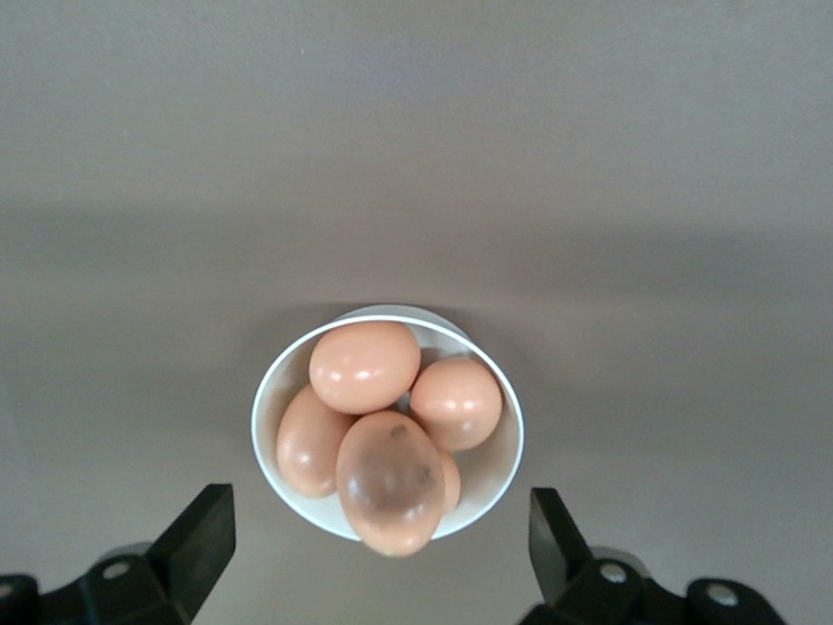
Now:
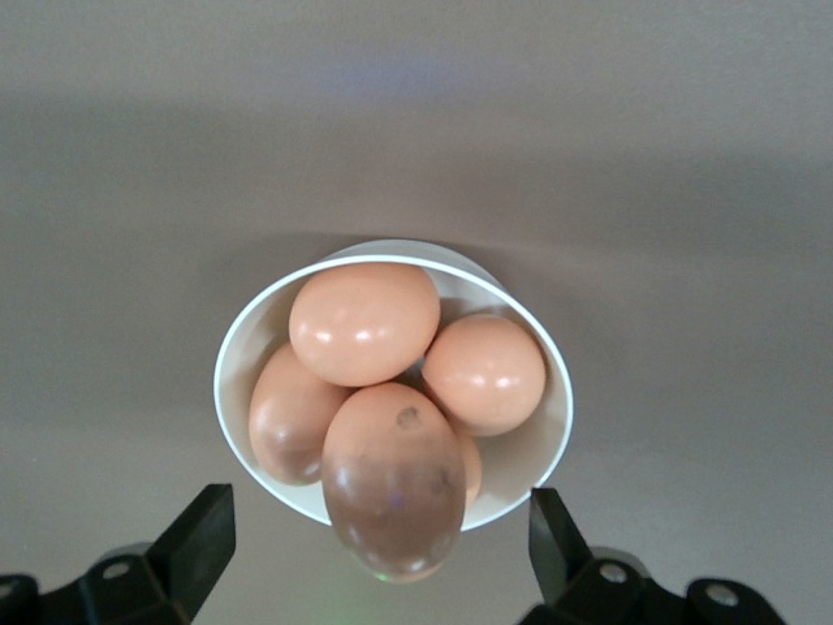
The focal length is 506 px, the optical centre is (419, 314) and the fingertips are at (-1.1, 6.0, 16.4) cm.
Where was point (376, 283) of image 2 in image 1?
[373, 336]
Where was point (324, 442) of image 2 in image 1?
[337, 458]
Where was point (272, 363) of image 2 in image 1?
[295, 403]
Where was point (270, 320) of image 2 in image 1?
[292, 370]
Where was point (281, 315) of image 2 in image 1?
[301, 366]
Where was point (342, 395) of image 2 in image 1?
[349, 421]
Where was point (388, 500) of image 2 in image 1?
[386, 491]
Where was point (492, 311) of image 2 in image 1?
[461, 355]
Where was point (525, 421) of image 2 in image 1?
[491, 438]
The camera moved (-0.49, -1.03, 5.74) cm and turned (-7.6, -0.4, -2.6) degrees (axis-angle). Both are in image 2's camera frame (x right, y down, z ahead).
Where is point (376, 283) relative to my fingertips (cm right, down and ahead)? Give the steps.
Match in image 1: (373, 336)
Lens distortion: small
Without the rotation = (373, 336) rotated by (7.6, 0.4, 2.6) degrees = (377, 267)
Parallax in y = 267 − 283 = -16 px
Pixels from centre = 267 − 314 = -47 px
Depth = (focal length × move down − pixels from centre × move ahead) / parallax = (506 × (-1.03) − (-47) × 5.74) / (-16) = (-521.18 − (-269.78)) / (-16) = -251.4 / (-16) = 15.7 cm
Right of the camera = (x − centre x) × depth / focal length = (376 − 419) × 15.7 / 506 = -1.3 cm
Down from the camera = (y − centre y) × depth / focal length = (283 − 314) × 15.7 / 506 = -1.0 cm
From the fingertips = (right, down, depth) − fingertips = (-1.3, -1.0, 15.7) − (-1.1, 6.0, 16.4) = (-0.2, -7.0, -0.7) cm
Is that point where the fingertips would close? no
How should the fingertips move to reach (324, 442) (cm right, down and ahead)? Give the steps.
Match in image 1: (337, 458)
Lens distortion: small
Without the rotation = (337, 458) rotated by (7.6, 0.4, 2.6) degrees = (338, 384)
Parallax in y = 384 − 442 = -58 px
Pixels from centre = 384 − 314 = 70 px
Depth = (focal length × move down − pixels from centre × move ahead) / parallax = (506 × (-1.03) − 70 × 5.74) / (-58) = (-521.18 − 401.8) / (-58) = -922.98 / (-58) = 15.9 cm
Right of the camera = (x − centre x) × depth / focal length = (324 − 419) × 15.9 / 506 = -3.0 cm
Down from the camera = (y − centre y) × depth / focal length = (442 − 314) × 15.9 / 506 = 4.0 cm
From the fingertips = (right, down, depth) − fingertips = (-3.0, 4.0, 15.9) − (-1.1, 6.0, 16.4) = (-1.9, -2.0, -0.5) cm
Is that point where the fingertips would close? no
